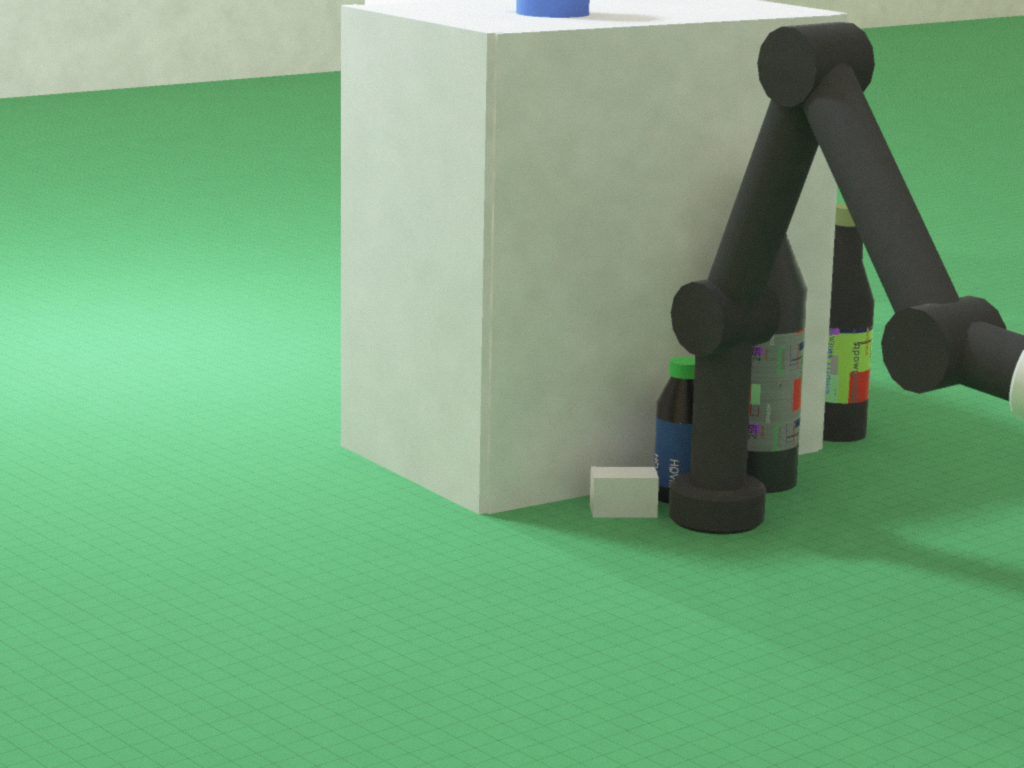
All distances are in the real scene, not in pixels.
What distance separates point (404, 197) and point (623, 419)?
0.283m

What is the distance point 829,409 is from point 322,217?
1256 mm

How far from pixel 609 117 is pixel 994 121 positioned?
255.9 cm

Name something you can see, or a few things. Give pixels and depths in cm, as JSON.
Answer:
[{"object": "bottle", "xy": [848, 336], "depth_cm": 223.9}]

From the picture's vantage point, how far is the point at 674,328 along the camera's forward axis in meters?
1.975

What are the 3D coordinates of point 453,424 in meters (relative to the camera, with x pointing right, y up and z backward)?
(-0.052, -0.036, -2.041)

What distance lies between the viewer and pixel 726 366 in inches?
77.20

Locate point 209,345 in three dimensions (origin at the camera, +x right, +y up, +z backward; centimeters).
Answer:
(-34.2, 4.4, -259.2)

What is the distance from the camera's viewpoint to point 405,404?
2107 millimetres

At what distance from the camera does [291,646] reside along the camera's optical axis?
1.714m

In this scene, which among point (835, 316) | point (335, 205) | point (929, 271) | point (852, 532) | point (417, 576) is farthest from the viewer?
point (335, 205)

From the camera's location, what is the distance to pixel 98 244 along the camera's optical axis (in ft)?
10.235

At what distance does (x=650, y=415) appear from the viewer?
2105 mm

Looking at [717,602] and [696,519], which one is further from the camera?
[696,519]

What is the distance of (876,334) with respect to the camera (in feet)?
8.881

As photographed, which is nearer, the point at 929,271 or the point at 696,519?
the point at 929,271

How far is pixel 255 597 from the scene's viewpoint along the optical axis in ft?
5.947

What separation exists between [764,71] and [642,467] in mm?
393
